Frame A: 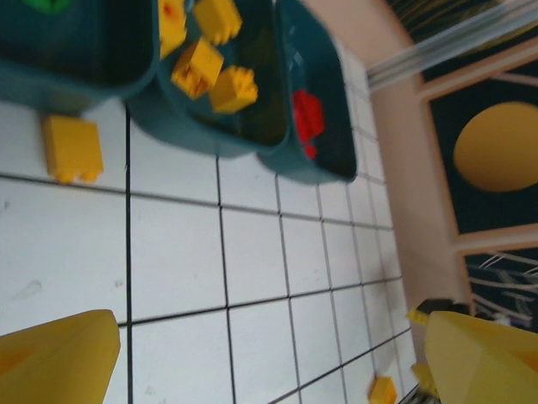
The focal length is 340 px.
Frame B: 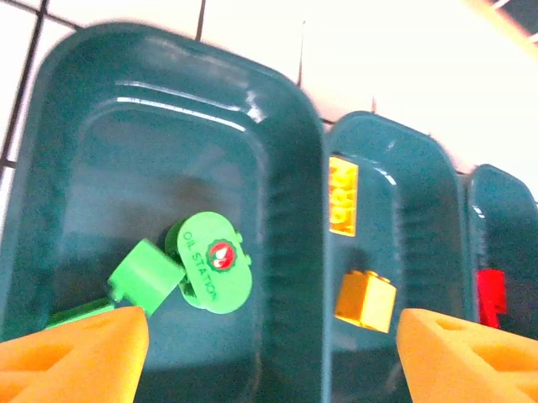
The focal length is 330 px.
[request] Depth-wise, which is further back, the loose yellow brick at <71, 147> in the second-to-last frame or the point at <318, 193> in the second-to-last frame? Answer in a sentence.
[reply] The point at <318, 193> in the second-to-last frame, it's more distant.
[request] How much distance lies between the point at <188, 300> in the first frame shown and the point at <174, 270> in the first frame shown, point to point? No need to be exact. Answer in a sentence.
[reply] They're about 3 cm apart.
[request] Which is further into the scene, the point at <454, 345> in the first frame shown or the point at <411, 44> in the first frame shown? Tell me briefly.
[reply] Farther: the point at <411, 44> in the first frame shown
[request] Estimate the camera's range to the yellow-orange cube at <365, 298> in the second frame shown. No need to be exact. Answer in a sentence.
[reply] I'd say 27 cm.
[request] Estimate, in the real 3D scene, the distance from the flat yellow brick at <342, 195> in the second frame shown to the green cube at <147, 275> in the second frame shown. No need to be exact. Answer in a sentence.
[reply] That's roughly 17 cm.
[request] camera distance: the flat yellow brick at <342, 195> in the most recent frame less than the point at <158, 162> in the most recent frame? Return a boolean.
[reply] False
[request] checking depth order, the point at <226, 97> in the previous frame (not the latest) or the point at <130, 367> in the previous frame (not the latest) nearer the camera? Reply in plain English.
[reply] Going with the point at <130, 367> in the previous frame (not the latest).
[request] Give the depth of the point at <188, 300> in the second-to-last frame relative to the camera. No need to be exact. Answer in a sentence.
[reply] The depth is 29 cm.
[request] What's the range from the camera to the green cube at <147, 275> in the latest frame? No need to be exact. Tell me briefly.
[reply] Looks like 19 cm.
